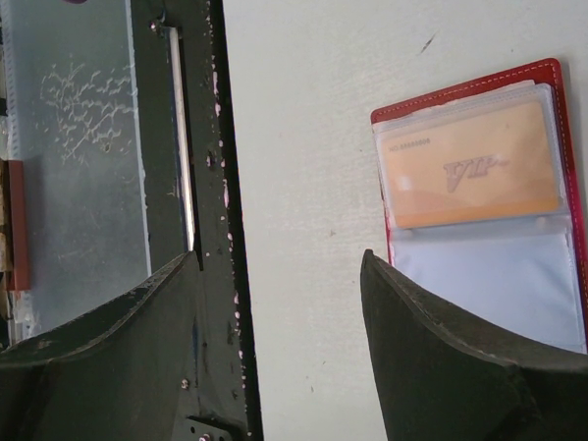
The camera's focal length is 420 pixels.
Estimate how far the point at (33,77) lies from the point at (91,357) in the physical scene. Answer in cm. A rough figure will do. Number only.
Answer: 68
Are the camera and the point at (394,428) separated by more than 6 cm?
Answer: yes
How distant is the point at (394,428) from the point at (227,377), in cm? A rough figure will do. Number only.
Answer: 29
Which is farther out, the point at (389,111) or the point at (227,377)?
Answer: point at (227,377)
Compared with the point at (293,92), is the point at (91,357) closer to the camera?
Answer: yes
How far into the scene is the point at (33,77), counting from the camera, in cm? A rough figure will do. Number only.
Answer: 60
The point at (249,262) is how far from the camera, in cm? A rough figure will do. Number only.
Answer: 35
